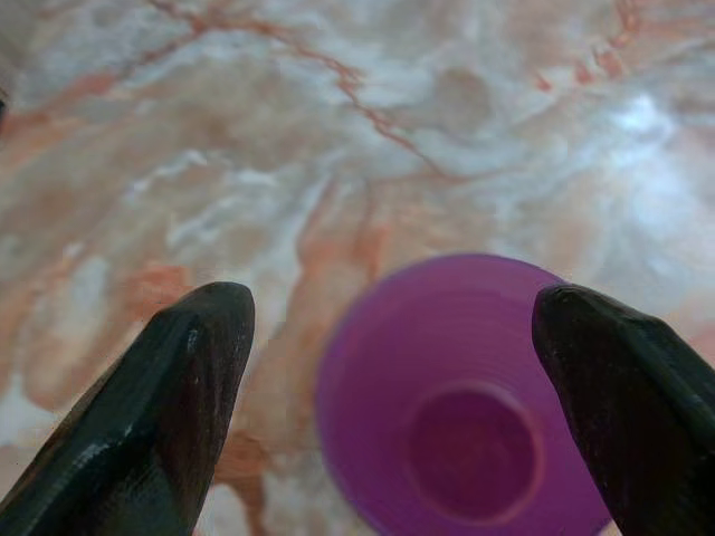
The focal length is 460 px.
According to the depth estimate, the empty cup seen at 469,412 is 0.178 m from the camera.
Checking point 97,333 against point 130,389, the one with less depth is point 130,389.
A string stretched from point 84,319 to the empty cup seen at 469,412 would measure 0.217 m.
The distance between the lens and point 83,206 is 0.315 m.
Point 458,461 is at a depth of 0.171 m.
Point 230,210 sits 0.277 m from the camera.
